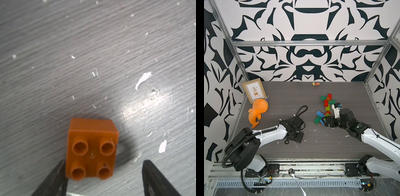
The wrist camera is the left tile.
the move, not forward, that aims the claw at the small orange lego brick at x=92, y=148? Answer in cm. Answer: left by 0.6 / up by 2.9
Tell me the distance between the camera and the small orange lego brick at x=92, y=148. Answer in cm. Answer: 7.5
